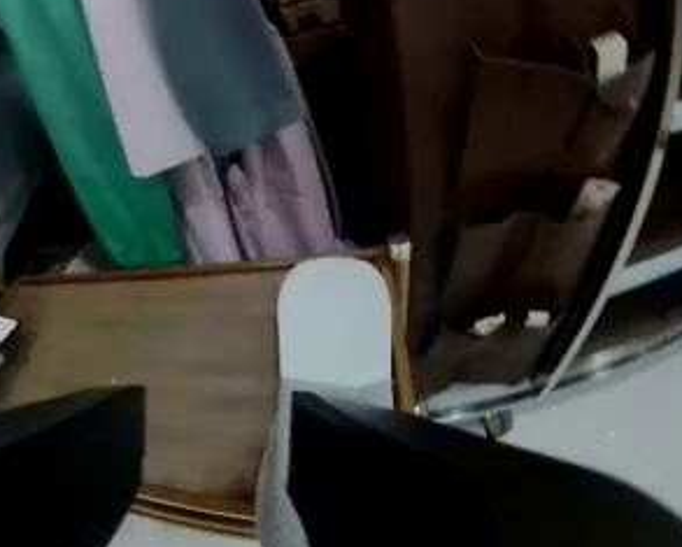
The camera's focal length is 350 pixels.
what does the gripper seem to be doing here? reaching toward a pale, round-ended object
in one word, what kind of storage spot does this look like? wardrobe
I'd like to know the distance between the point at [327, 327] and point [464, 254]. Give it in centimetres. ~21.1 cm
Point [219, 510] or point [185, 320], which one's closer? point [219, 510]
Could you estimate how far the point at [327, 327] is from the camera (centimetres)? ~36.7 cm
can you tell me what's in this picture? a gripper's dark fingers are in front of a brown wooden board with a pale, round-ended object on it, with hanging clothes and a dark brown fabric organizer with pockets behind.
